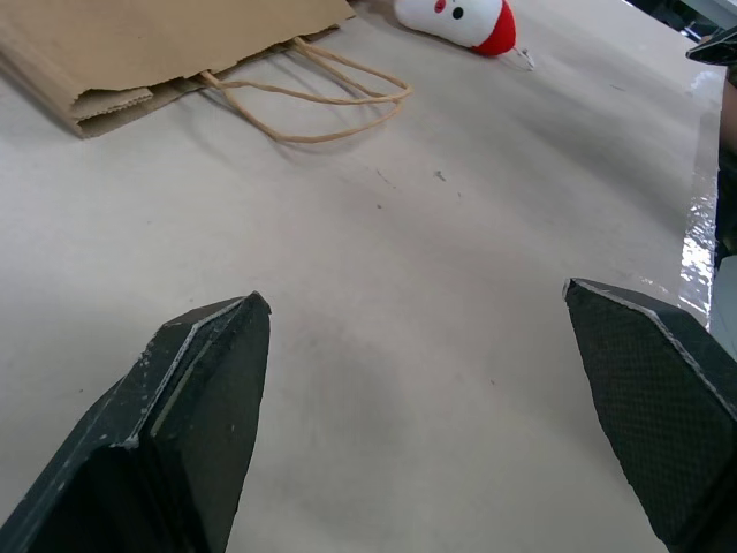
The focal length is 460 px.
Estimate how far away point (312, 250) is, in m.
0.18
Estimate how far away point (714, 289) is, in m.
0.26
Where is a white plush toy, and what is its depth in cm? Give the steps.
Location: (479, 25)
Edges: (410, 28), (515, 28)
Span in the image = 515 − 410 = 105 px
Physical span ≈ 8.0 cm
Depth = focal length × physical span ÷ span in the image = 460 × 8.0 ÷ 105 = 35.0 cm
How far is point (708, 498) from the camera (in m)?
0.06
